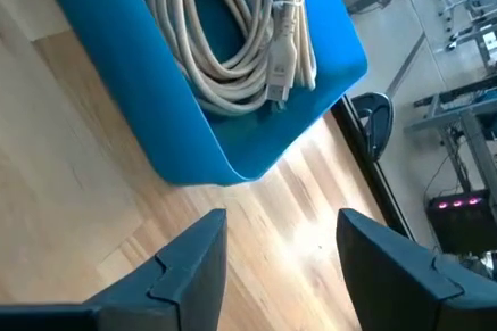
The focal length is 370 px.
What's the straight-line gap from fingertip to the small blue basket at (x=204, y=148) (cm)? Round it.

10

